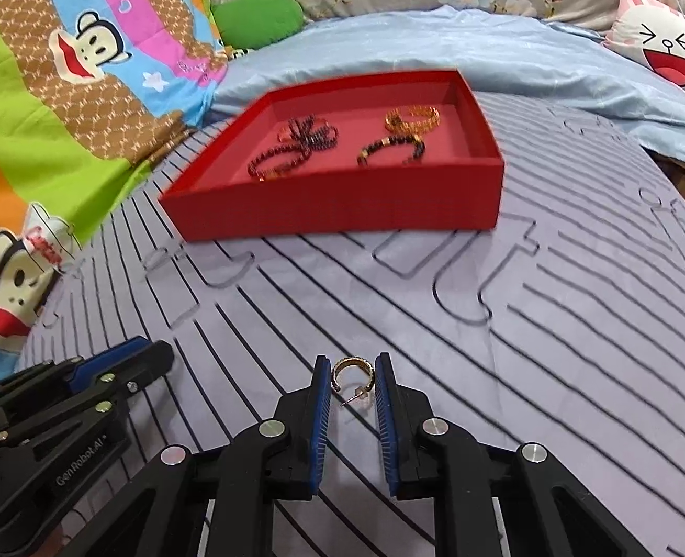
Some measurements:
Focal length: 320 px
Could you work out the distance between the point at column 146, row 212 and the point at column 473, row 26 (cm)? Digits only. 94.7
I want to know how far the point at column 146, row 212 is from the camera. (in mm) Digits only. 318
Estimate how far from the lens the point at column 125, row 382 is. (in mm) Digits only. 118
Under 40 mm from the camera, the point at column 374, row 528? no
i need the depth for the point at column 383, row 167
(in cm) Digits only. 16.9
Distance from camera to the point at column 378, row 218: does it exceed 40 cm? no
